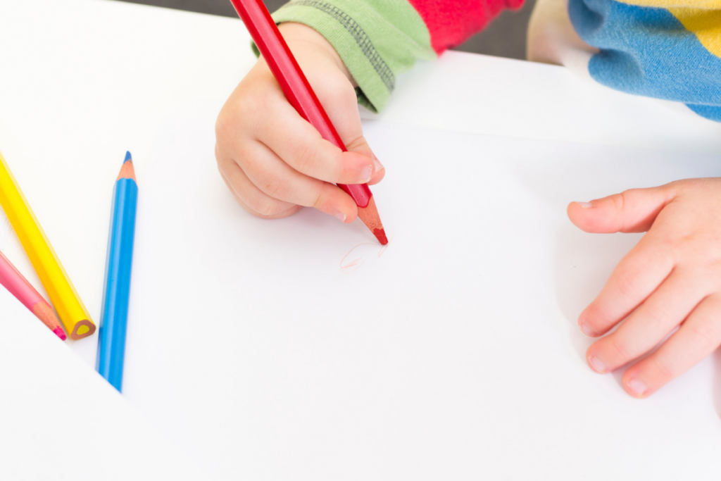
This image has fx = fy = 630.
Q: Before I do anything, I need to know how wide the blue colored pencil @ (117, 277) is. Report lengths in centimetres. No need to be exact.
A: 1 cm
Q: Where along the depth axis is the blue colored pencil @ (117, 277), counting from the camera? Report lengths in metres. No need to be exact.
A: 0.29 m
